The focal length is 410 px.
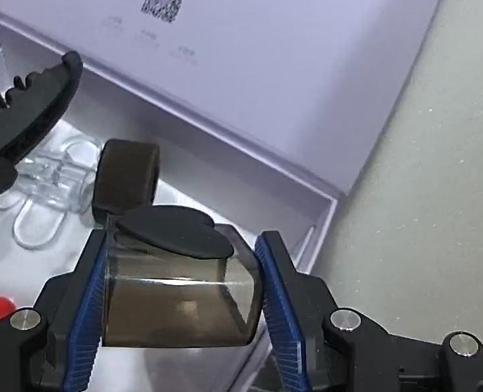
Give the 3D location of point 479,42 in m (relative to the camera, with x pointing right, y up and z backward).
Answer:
(0.084, 0.048, -0.117)

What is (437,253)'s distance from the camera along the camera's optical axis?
0.418 feet

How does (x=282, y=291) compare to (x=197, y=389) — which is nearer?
(x=282, y=291)

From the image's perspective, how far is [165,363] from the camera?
17.3cm

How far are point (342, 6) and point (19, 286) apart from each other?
19.3 centimetres

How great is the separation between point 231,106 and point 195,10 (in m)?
0.046

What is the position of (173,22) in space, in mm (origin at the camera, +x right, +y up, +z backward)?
(-30, 78, -171)

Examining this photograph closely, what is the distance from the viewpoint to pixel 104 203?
6.89 inches

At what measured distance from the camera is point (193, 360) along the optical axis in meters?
0.176

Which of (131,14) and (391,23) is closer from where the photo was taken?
(391,23)

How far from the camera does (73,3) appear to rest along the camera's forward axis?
181 mm

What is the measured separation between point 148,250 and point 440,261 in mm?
94

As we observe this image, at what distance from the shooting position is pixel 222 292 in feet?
0.333

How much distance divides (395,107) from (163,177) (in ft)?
0.411

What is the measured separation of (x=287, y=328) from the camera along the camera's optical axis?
8.6cm

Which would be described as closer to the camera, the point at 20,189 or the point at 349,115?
the point at 349,115

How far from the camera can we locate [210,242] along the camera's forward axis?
0.102 m
